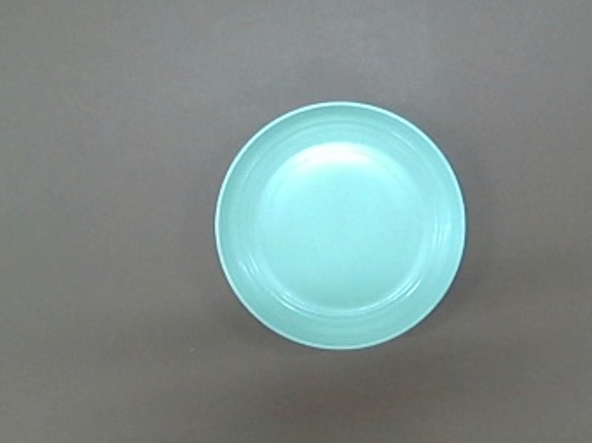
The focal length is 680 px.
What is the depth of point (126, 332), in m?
0.567
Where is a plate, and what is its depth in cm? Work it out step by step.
Position in the image: (341, 201)
Edge pixels: (215, 225), (463, 225)
Span in the image = 463 - 215 = 248 px
True span ~ 19.6 cm
Distance = focal length * true span / span in the image = 680 * 19.6 / 248 = 53.7 cm
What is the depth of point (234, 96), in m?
0.549
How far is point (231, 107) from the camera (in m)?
0.550
